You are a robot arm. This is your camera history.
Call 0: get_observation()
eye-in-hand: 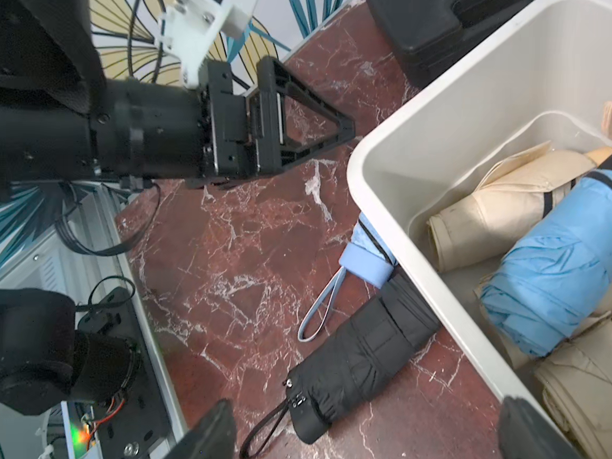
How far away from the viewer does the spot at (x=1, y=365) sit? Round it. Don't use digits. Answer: Thirty-three centimetres
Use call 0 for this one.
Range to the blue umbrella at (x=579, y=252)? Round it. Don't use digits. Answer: Twenty centimetres
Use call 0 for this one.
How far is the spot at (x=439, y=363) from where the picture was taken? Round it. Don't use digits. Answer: Thirty centimetres
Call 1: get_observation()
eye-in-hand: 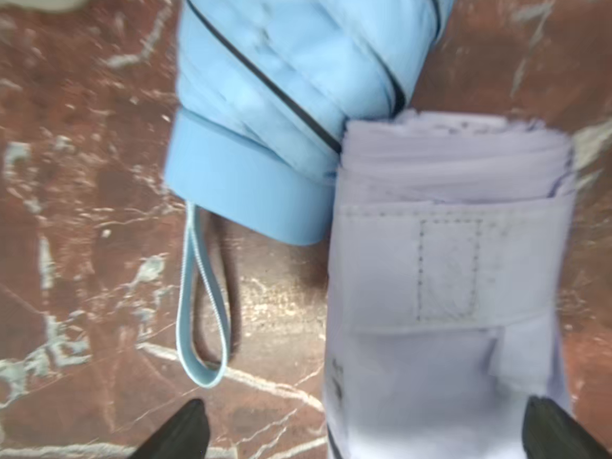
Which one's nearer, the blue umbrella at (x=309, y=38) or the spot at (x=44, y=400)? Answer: The blue umbrella at (x=309, y=38)
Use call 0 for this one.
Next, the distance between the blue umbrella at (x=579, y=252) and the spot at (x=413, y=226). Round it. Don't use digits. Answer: Fourteen centimetres
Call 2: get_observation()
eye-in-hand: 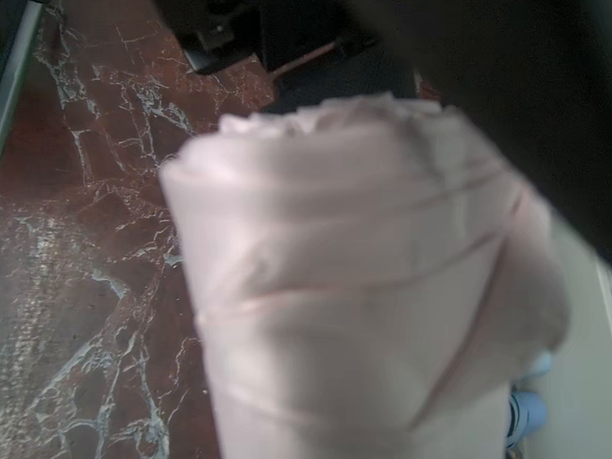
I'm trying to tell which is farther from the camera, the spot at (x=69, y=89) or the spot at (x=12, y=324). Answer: The spot at (x=69, y=89)
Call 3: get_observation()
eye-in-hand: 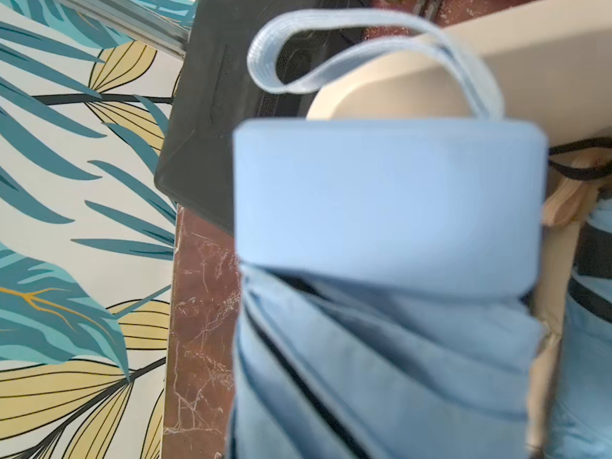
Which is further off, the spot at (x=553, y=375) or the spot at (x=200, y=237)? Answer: The spot at (x=200, y=237)
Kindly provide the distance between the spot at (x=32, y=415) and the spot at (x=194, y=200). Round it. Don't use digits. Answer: Thirty-two centimetres
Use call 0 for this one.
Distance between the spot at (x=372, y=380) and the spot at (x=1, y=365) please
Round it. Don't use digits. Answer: Twenty-nine centimetres
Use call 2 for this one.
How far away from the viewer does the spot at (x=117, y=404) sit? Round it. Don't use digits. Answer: Thirty centimetres
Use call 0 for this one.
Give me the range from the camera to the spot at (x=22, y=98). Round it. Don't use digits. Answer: Twenty centimetres
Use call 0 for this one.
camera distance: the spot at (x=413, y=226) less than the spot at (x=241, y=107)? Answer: No
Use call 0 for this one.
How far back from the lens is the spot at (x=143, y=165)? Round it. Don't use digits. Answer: Twenty-three centimetres
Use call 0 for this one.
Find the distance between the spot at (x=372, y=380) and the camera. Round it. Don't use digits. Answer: Twenty-nine centimetres
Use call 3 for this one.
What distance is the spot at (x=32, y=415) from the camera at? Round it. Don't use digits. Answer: Forty-seven centimetres
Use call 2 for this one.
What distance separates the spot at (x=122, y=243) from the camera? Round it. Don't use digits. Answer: Thirty-three centimetres
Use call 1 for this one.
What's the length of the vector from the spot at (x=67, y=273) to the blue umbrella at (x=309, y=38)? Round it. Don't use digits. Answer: Fourteen centimetres
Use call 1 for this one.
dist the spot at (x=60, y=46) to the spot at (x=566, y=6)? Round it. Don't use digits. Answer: Seventeen centimetres
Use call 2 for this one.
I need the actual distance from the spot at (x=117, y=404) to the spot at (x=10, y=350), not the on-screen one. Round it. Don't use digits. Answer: Eight centimetres
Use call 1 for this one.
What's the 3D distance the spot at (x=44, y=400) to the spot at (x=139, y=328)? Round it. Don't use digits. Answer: Six centimetres
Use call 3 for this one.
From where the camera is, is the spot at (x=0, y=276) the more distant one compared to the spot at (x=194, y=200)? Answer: Yes
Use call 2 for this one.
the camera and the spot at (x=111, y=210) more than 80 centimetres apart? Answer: No
